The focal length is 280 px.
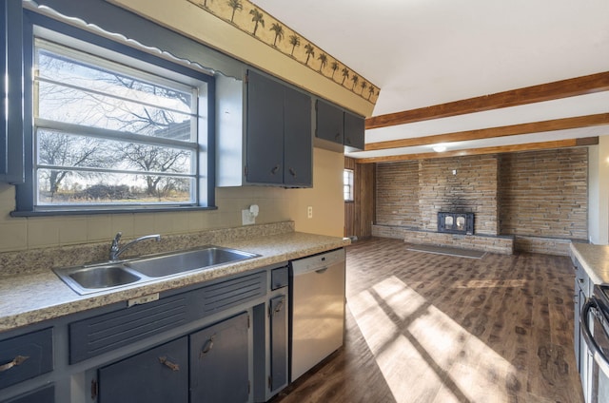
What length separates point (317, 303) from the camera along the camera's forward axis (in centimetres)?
195

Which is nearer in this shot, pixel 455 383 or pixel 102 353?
pixel 102 353

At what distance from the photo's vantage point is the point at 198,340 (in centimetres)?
133

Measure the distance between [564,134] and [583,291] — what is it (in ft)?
15.9

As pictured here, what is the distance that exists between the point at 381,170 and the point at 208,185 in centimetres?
799

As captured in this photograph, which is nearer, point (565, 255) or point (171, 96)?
point (171, 96)

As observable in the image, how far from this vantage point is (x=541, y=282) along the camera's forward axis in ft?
13.9

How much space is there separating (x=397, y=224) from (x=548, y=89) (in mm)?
6395

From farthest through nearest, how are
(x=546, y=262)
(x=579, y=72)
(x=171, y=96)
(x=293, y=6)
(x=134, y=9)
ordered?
(x=546, y=262)
(x=579, y=72)
(x=171, y=96)
(x=293, y=6)
(x=134, y=9)

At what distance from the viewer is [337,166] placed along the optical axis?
10.1ft

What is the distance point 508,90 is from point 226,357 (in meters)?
3.66

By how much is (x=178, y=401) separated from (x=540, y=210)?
26.9 ft

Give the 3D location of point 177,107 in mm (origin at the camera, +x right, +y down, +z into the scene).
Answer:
(-927, -684, 2070)

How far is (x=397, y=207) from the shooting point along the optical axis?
8.99 meters

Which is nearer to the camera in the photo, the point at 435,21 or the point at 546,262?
the point at 435,21

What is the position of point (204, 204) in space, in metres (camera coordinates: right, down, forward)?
(-0.74, 0.02, 2.09)

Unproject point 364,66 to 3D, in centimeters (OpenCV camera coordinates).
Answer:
(54, -120, 251)

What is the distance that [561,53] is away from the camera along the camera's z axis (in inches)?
90.6

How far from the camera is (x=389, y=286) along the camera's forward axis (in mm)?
3951

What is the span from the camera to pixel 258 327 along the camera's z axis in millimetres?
1634

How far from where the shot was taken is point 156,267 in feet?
5.43

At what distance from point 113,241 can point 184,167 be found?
0.75m

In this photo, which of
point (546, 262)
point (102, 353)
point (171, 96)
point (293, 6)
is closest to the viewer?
point (102, 353)
